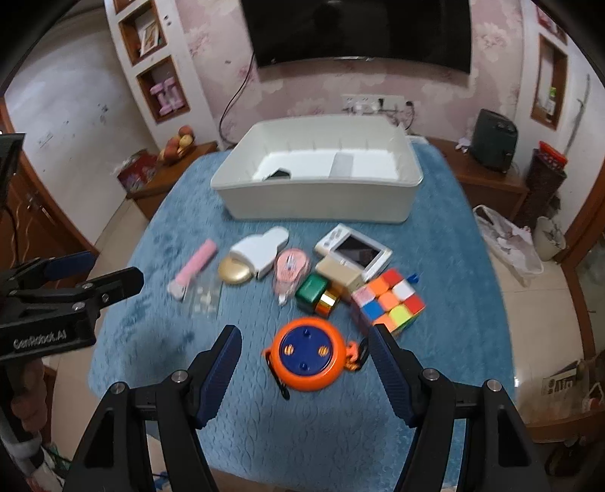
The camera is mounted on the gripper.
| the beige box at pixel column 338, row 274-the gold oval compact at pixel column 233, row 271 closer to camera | The beige box |
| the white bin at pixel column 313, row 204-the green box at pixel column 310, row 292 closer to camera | The green box |
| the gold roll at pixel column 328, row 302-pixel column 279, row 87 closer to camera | The gold roll at pixel column 328, row 302 |
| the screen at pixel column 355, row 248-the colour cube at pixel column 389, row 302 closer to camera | The colour cube |
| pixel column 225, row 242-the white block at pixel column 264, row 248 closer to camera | The white block at pixel column 264, row 248 |
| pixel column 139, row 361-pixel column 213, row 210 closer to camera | Pixel column 139, row 361 |
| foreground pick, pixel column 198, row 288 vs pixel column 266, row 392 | Pixel column 266, row 392 |
